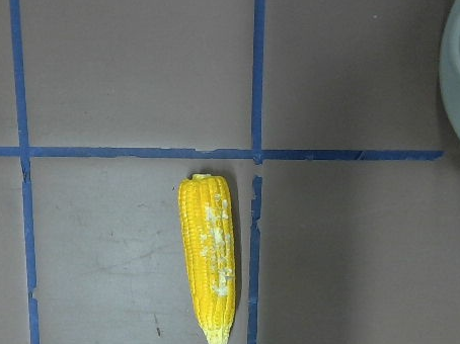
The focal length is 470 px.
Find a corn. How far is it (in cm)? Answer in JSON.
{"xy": [203, 194], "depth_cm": 45.4}
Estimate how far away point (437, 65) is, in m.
0.451
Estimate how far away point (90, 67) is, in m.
0.467
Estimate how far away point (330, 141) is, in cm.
47.0
